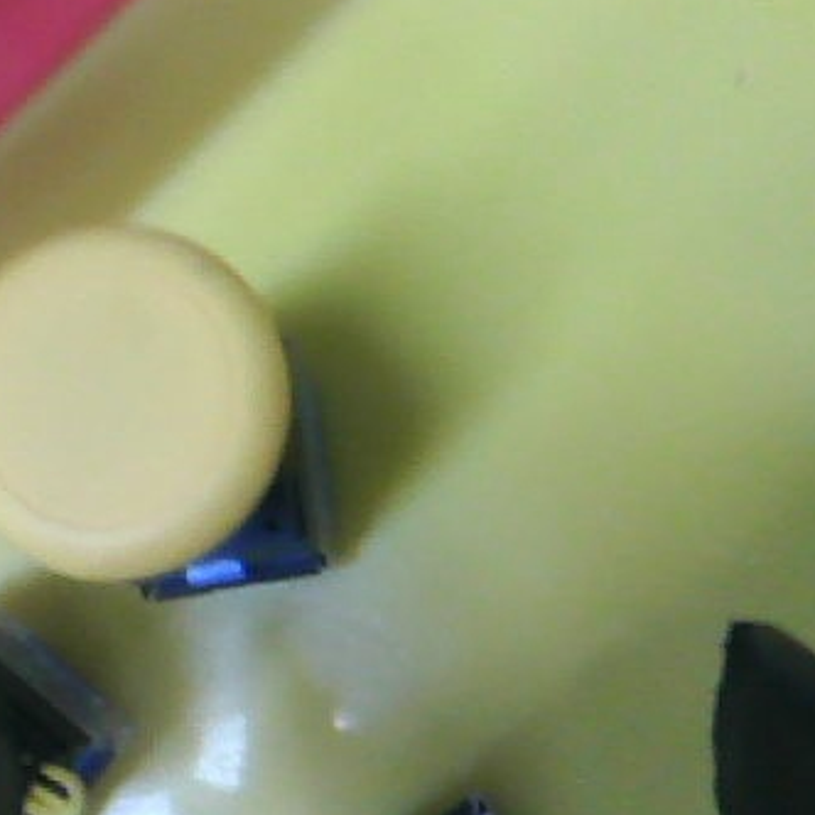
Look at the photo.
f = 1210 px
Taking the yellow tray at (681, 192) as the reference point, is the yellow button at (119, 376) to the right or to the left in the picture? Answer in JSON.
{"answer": "left"}
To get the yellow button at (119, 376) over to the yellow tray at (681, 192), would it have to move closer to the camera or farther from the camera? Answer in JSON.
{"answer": "farther"}
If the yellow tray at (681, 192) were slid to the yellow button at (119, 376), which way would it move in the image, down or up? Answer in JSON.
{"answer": "down"}
